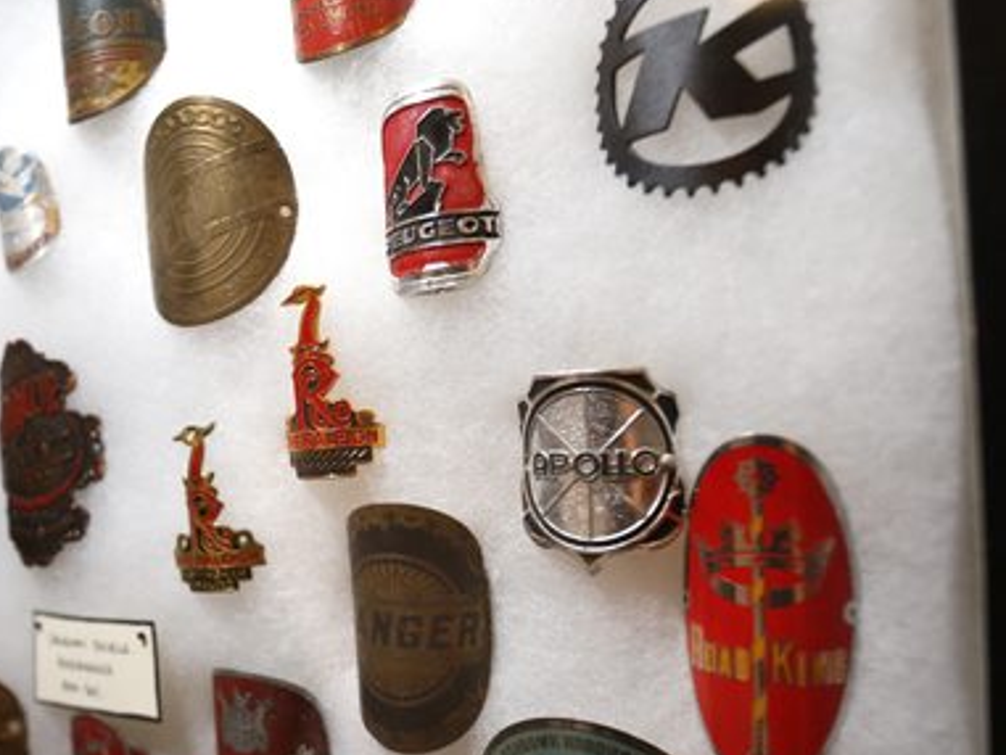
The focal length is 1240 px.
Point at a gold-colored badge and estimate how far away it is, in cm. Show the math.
Position in the image: (215, 209)
Edges: (212, 320), (217, 98)
Apparent size = √((217 − 212)² + (320 − 98)²) = 222 px
Actual size ≈ 6.0 cm
Distance from the camera = focal length × actual size ÷ apparent size = 1240 × 6.0 ÷ 222 = 33.5 cm
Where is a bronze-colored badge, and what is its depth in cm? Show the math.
Position in the image: (418, 624)
Edges: (407, 505), (429, 751)
Apparent size = √((429 − 407)² + (751 − 505)²) = 247 px
Actual size ≈ 6.0 cm
Distance from the camera = focal length × actual size ÷ apparent size = 1240 × 6.0 ÷ 247 = 30.1 cm
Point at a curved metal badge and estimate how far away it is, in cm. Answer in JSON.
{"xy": [769, 608], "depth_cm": 25.5}
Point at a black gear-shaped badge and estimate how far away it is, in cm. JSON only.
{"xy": [706, 69], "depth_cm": 25.7}
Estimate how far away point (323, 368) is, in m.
0.317
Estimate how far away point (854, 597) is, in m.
0.248
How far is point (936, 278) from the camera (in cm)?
23.8
